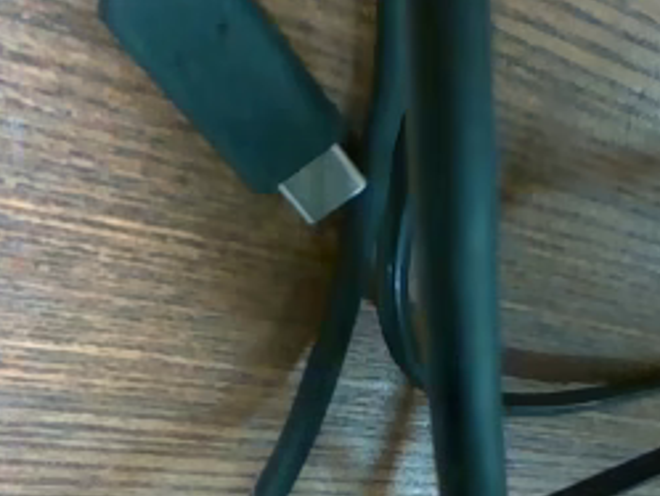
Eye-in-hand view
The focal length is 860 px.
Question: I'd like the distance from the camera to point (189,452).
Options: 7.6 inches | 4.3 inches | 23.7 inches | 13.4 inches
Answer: 4.3 inches

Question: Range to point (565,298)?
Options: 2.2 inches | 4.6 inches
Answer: 4.6 inches

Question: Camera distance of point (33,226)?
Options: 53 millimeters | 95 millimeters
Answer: 95 millimeters

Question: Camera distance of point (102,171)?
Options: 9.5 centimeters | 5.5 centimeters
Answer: 9.5 centimeters

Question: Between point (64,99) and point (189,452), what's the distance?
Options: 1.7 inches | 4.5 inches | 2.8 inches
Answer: 1.7 inches

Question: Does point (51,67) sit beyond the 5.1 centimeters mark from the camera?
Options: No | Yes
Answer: Yes

